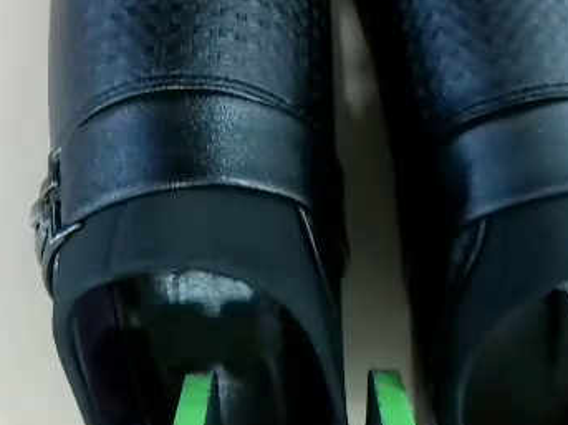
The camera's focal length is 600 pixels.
Please tell me the depth of the surface at x=68, y=369 as seen from the camera. Use millimeters. Roughly is fine. -> 130mm
Please tell me the depth of the surface at x=429, y=10 as seen from the camera. Use millimeters. Roughly is fine. -> 148mm
Please tell me the depth of the surface at x=548, y=154 as seen from the camera. Use millimeters. Roughly is fine. -> 122mm
Please tell me the depth of the surface at x=182, y=348 as seen from the camera. Use millimeters. Roughly is fine. -> 142mm
Please tell me the depth of the surface at x=487, y=63 as seen from the camera. Use millimeters. Roughly is fine. -> 136mm
Please tell me the depth of the surface at x=525, y=105 as seen from the camera. Use millimeters. Roughly is fine. -> 129mm
how far between the surface at x=68, y=369 and the surface at x=525, y=105
Use millimeters. Roughly is fine. -> 121mm
Quick one: depth of the surface at x=22, y=159, in millimeters? Roughly is fine. -> 204mm
